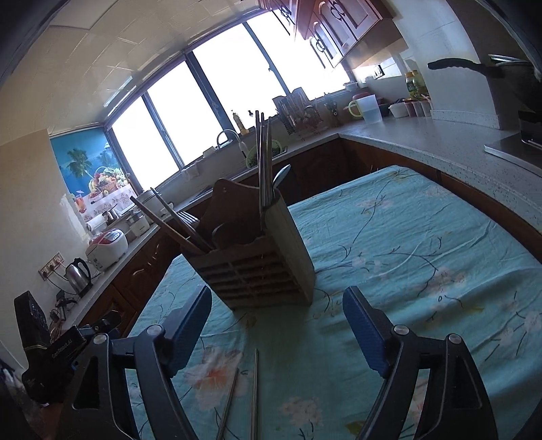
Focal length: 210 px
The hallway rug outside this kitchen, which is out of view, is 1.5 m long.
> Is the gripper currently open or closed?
The gripper is open.
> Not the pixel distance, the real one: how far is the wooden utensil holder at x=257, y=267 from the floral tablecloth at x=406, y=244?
20.0 cm
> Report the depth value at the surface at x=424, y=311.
15.4 cm
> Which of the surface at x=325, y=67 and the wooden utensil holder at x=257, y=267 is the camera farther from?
the surface at x=325, y=67
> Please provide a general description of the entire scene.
The photograph presents a tilted view of a kitchen, with a slatted holder containing utensils standing on a table covered by a blue-green floral cloth. Two slender sticks lie on the cloth between the dark fingers of a gripper. Behind the table, a countertop bearing various kitchen items runs beneath bright windows and dark reddish-brown wall cabinets.
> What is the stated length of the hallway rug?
The stated length of the hallway rug is 1.5 m.
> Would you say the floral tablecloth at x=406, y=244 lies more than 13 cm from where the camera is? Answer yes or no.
yes
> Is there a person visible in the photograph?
No, there is no person visible in the photograph.
